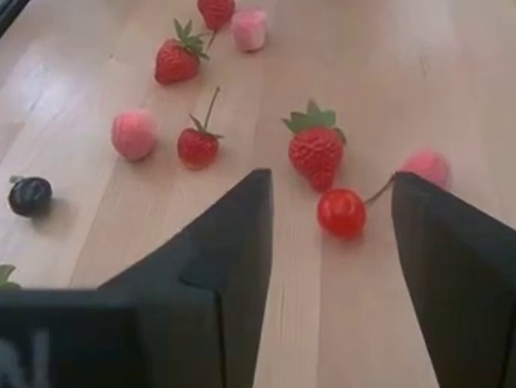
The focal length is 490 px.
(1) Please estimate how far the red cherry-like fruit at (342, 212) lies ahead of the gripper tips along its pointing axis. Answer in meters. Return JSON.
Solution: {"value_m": 0.12}
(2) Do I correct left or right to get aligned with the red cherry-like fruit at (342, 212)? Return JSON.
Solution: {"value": "right"}
